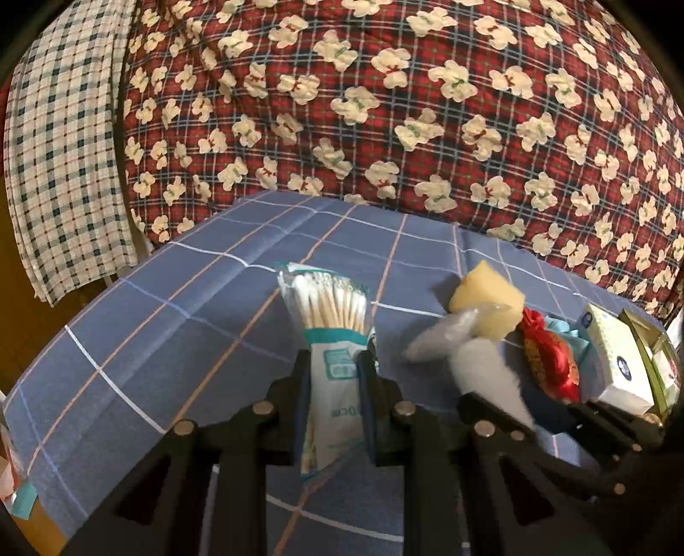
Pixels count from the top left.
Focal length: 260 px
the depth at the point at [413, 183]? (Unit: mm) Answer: 402 mm.
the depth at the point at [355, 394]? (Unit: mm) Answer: 98 mm.
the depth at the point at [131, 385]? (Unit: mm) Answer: 137 mm.
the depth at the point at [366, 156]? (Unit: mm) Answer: 397 mm.
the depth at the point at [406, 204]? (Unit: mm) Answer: 434 mm.
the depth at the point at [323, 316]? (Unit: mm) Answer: 135 mm.
